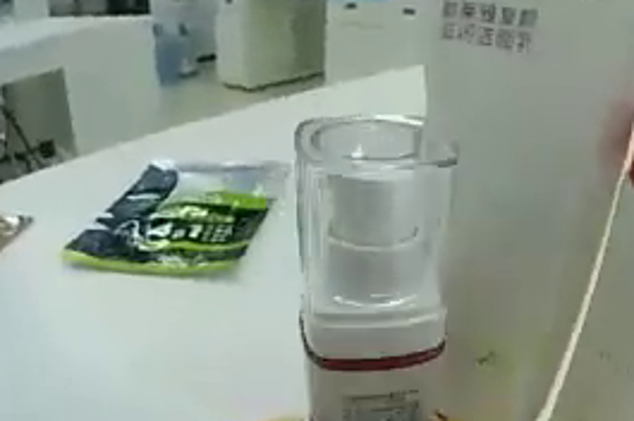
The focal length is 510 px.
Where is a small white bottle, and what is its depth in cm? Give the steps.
Position in the image: (374, 180)
Opposite edges: (302, 326), (443, 326)
Apparent size = 443 - 302 = 141 px
Real size ≈ 2.7 cm
Distance = focal length * real size / apparent size = 510 * 2.7 / 141 = 9.8 cm
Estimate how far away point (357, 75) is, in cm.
273.0
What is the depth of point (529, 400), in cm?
12.0
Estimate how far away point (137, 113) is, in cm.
178.5
